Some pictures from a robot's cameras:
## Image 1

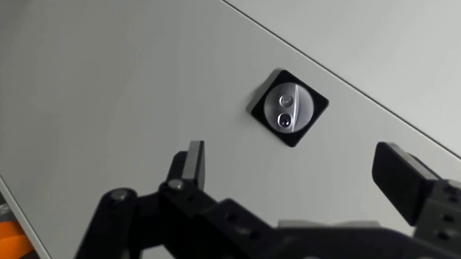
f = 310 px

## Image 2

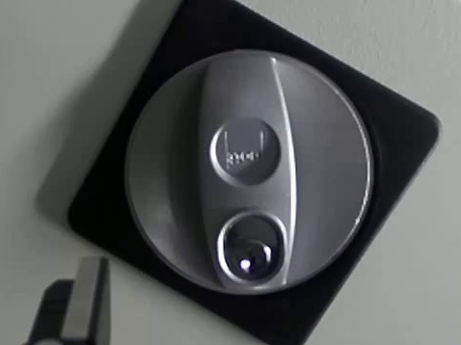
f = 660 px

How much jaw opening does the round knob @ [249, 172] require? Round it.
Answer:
3 inches.
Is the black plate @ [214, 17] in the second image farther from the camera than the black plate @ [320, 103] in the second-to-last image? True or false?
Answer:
False.
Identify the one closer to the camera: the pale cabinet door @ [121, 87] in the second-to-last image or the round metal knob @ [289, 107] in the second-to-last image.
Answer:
The round metal knob.
